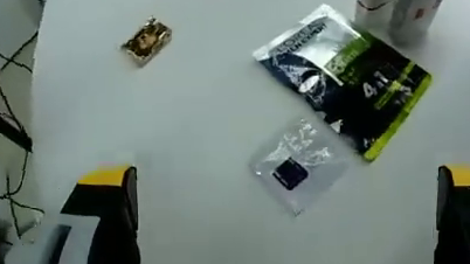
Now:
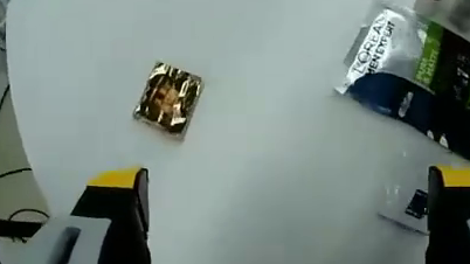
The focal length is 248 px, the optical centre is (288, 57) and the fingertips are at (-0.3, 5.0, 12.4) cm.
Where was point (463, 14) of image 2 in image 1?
[395, 26]
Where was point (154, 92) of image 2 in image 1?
[141, 35]
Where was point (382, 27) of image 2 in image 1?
[316, 26]
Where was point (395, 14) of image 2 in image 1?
[331, 19]
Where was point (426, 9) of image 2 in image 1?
[362, 21]
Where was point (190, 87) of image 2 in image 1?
[165, 35]
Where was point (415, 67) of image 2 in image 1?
[330, 58]
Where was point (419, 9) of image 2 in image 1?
[356, 20]
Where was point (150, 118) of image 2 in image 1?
[131, 49]
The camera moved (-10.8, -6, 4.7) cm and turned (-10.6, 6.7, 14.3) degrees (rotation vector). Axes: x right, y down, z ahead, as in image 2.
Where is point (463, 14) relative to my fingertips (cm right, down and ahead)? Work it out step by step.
Match in image 1: (395, 26)
Lens distortion: too large to triangulate
Depth ≈ 20.0 cm
Right of the camera ≈ 17.5 cm
Down from the camera ≈ -4.3 cm
Offset = (right, down, depth) - fingertips = (17.5, -4.3, 20.0) - (-0.3, 5.0, 12.4) = (17.8, -9.3, 7.6) cm
Is that point where the fingertips would close? no
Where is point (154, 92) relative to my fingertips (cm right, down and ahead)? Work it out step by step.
Match in image 1: (141, 35)
Lens distortion: too large to triangulate
Depth ≈ 21.2 cm
Right of the camera ≈ -12.9 cm
Down from the camera ≈ 3.4 cm
Offset = (right, down, depth) - fingertips = (-12.9, 3.4, 21.2) - (-0.3, 5.0, 12.4) = (-12.6, -1.6, 8.8) cm
Is that point where the fingertips would close? no
